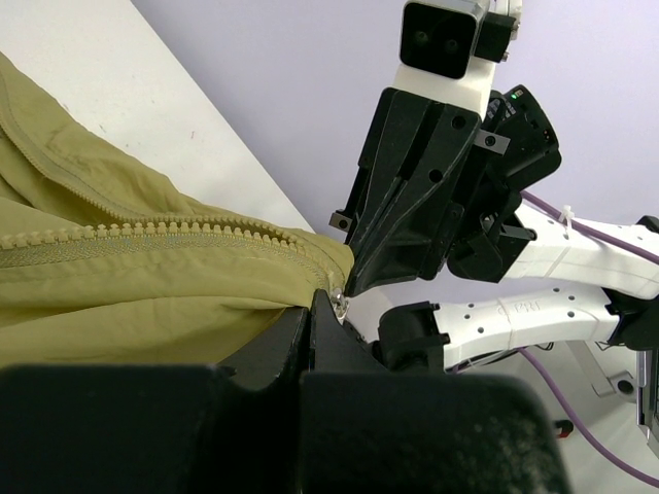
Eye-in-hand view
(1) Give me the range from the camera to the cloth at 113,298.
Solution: approximately 13.4 cm
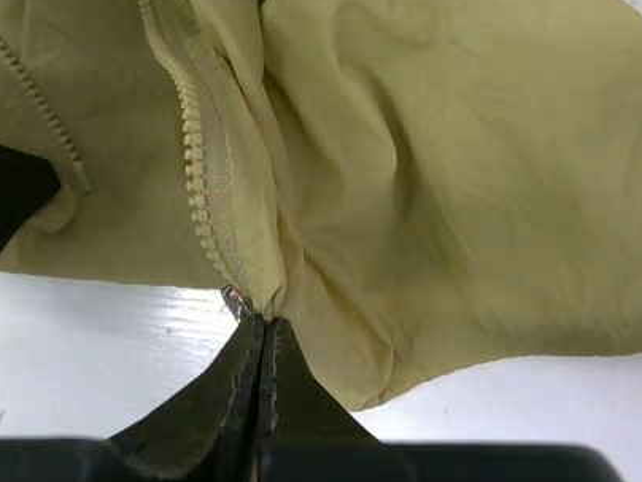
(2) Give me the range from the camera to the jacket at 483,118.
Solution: approximately 18.4 cm
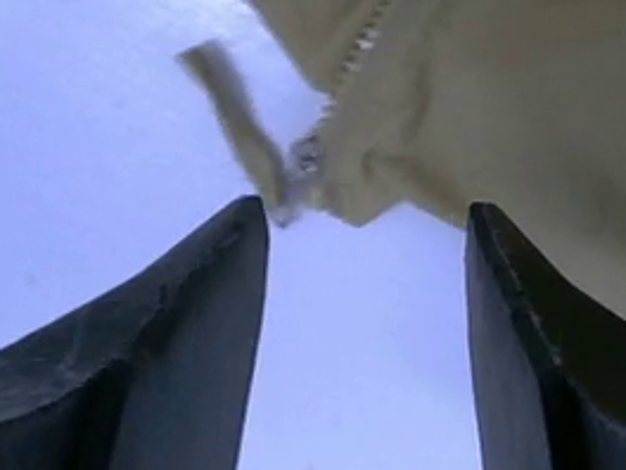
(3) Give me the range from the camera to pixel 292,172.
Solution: approximately 25.7 cm
